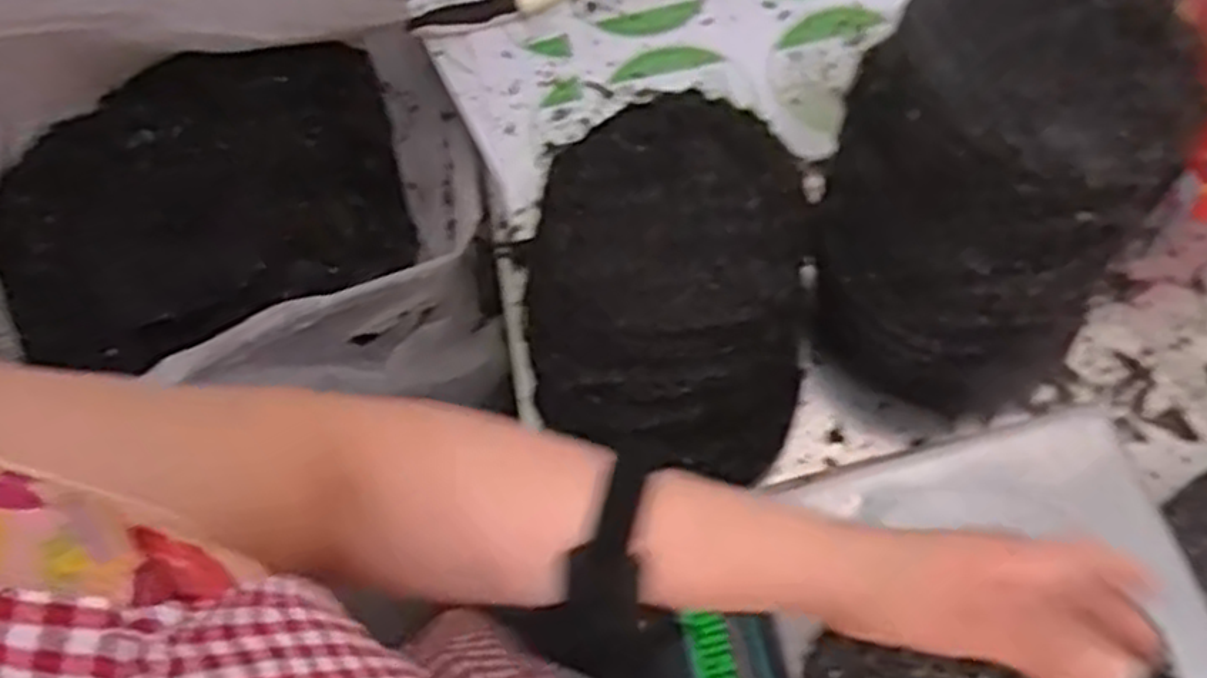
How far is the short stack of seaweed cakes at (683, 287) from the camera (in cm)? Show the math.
Endpoints: (670, 92), (670, 467)
Physical size ≈ 28.4 cm
Size in pixels = 467 − 92 = 375 px
Focal length ≈ 960 px
Distance from the camera = focal length × physical size ÷ size in pixels = 960 × 28.4 ÷ 375 = 72.7 cm
